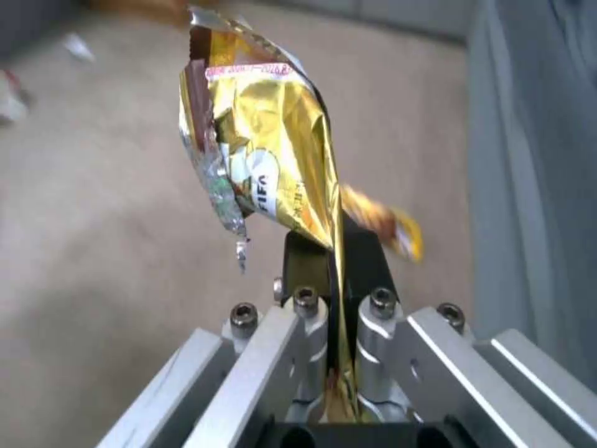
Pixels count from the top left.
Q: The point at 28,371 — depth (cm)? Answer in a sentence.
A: The estimated depth of the point at 28,371 from the camera is 45.5 centimetres.
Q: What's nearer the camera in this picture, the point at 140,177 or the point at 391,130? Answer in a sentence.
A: Weighing the point at 140,177 against the point at 391,130 for camera distance, the nearer is the point at 140,177.
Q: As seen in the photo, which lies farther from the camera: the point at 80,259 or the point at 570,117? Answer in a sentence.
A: Of the point at 80,259 and the point at 570,117, the more distant from the viewpoint is the point at 80,259.
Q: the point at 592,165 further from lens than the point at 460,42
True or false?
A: false
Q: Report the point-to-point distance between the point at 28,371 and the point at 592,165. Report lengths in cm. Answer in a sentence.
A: Going straight from the point at 28,371 to the point at 592,165 covers 73.2 centimetres.
